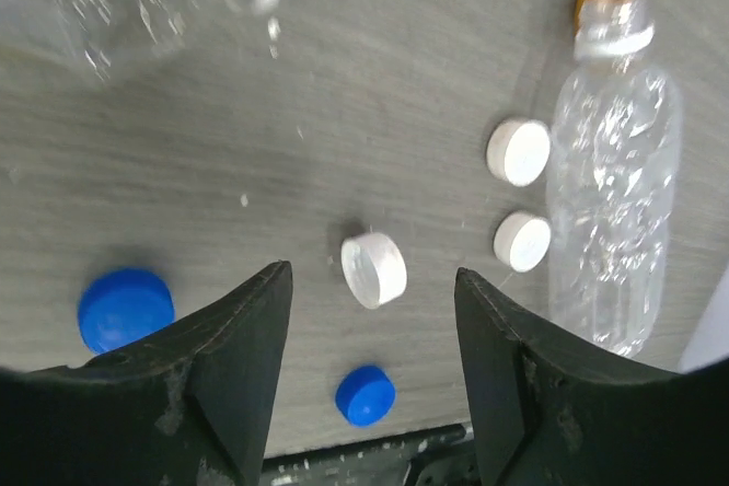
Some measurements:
Splitting the image with a vertical line between the bottle near (614, 161) and the blue cap near (124, 307), is the bottle near (614, 161) in the right or left part?

Right

Should a rope on the blue cap near (124, 307) be pulled rightwards to centre it in the frame?

Yes

If each half of the frame held a separate inventory, which half's inventory, left or right, would contain the bottle near (614, 161)?

Right

If objects were handed over in order from the top of the image to the bottom, which of the bottle near (614, 161) or the white cap near (372, 259) would be handed over first?

The bottle

